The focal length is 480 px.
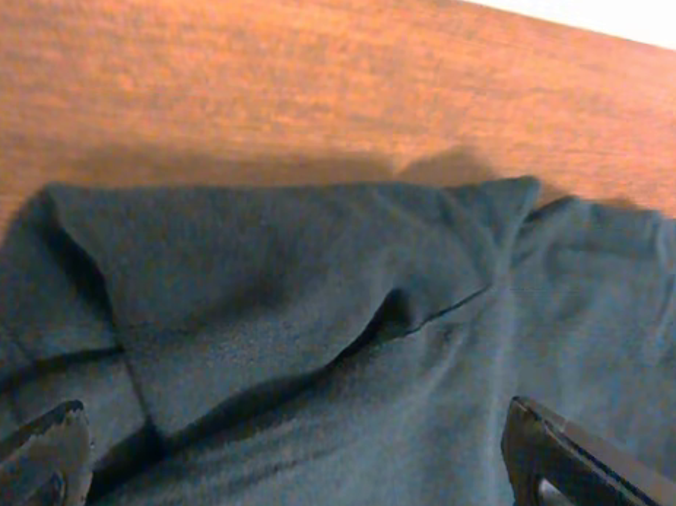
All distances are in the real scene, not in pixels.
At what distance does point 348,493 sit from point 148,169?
0.363 ft

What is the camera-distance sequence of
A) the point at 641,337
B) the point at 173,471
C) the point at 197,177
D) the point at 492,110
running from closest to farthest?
the point at 173,471
the point at 197,177
the point at 492,110
the point at 641,337

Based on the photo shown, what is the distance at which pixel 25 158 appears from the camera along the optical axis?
0.12 meters

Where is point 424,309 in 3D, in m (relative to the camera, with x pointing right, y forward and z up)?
(0.026, 0.150, -0.018)

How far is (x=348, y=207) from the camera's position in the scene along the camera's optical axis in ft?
0.47

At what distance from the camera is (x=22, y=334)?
11.1 cm

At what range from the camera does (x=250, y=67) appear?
0.491 feet

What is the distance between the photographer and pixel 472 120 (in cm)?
18.7

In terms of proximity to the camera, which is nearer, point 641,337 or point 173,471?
point 173,471

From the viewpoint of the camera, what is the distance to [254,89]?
15.0 centimetres

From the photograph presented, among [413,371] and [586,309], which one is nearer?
[413,371]

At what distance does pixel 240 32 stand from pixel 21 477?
13.4 centimetres

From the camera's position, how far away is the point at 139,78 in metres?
0.14

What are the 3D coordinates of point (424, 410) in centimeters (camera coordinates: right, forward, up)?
(2.7, 15.3, -5.0)

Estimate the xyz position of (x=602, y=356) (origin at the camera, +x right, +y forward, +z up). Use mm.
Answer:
(109, 204, -43)

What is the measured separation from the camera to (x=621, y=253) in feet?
0.70

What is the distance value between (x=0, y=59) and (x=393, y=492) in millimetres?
168

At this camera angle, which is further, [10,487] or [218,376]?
[218,376]

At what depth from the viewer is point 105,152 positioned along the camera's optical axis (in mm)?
129

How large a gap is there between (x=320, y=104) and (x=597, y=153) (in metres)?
0.13

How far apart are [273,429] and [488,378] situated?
0.269ft

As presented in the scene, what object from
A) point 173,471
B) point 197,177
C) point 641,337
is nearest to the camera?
point 173,471

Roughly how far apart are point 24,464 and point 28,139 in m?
0.09
